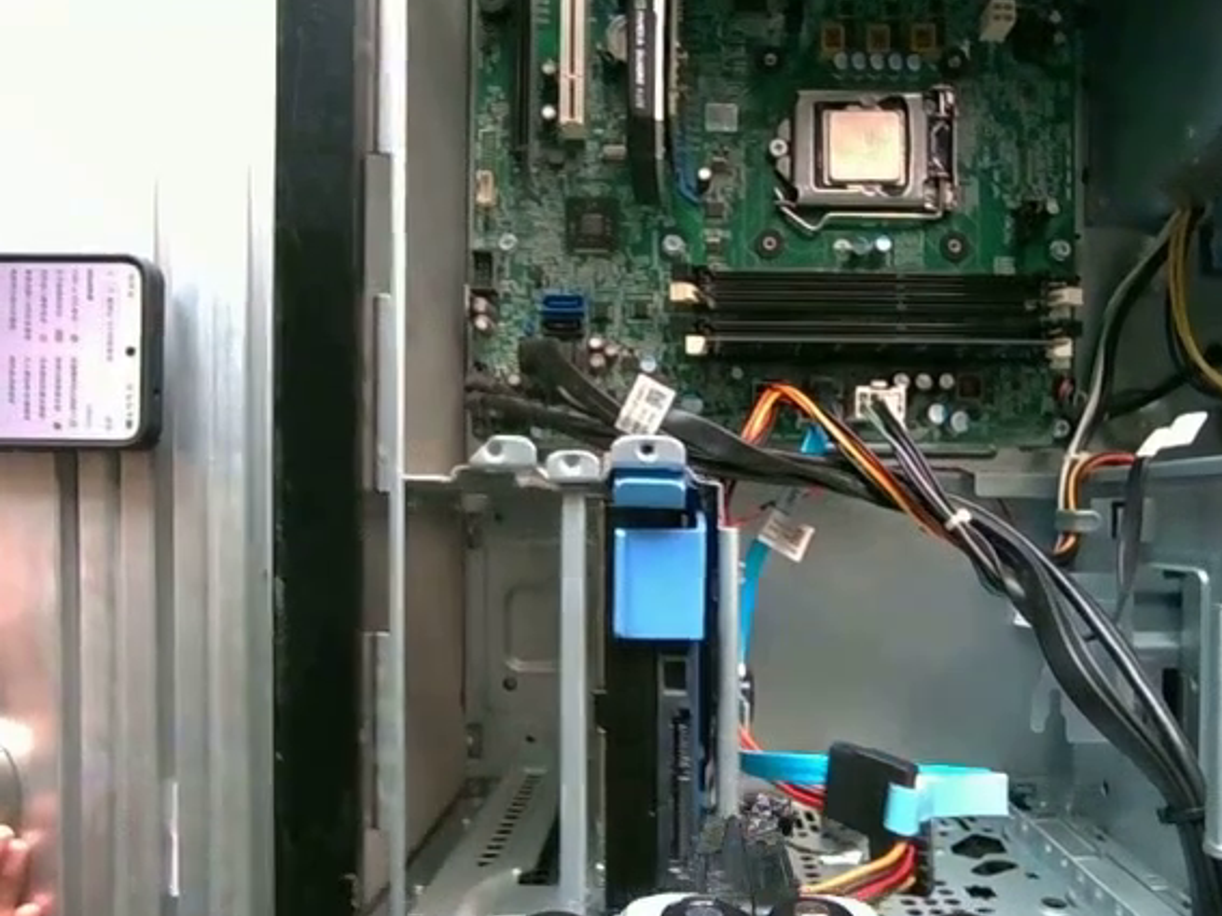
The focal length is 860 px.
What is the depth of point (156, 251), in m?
0.355
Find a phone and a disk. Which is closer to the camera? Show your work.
Phone: pixel (76, 348), depth ≈ 34.3 cm
Disk: pixel (649, 738), depth ≈ 20.7 cm
Comparison: 20.7 < 34.3
Closer: disk
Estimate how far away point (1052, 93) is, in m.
0.344
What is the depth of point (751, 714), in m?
0.358
